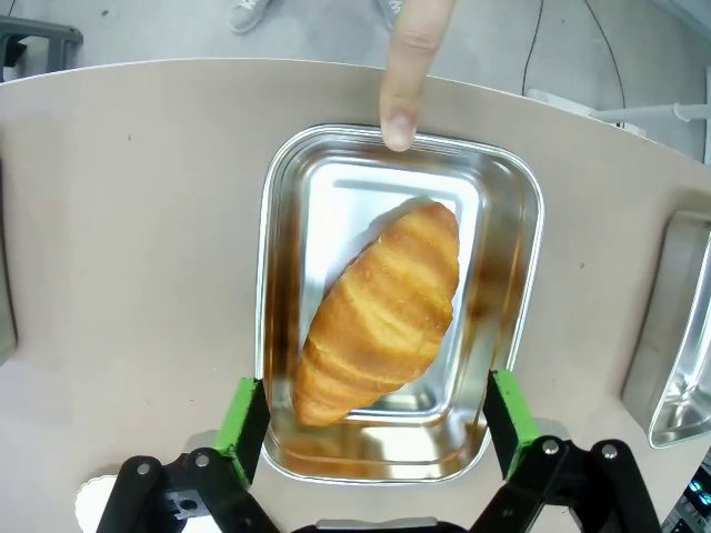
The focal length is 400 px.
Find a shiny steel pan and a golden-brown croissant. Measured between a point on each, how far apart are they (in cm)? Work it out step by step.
Shiny steel pan: pixel (506, 211), depth ≈ 20.1 cm
Golden-brown croissant: pixel (382, 311), depth ≈ 19.3 cm
Offset across the image ≈ 8.4 cm
Depth offset = 20.1 − 19.3 = 0.8 cm
Straight-line distance = √(offset across the image² + depth offset²) = √(8.4² + 0.8²) = 8.4 cm
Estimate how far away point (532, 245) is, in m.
0.179
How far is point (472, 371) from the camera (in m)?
0.234
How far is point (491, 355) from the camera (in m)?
0.211
